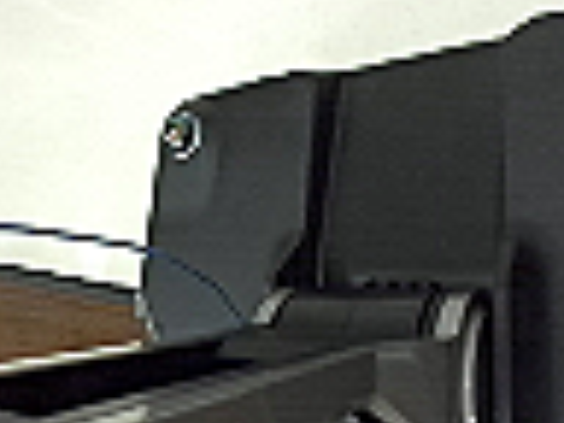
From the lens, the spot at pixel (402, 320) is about 35.7 centimetres away.
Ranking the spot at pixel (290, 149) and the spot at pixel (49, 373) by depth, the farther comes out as the spot at pixel (290, 149).
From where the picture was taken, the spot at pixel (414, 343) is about 30.4 centimetres away.
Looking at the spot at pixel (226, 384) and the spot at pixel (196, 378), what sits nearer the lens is the spot at pixel (226, 384).
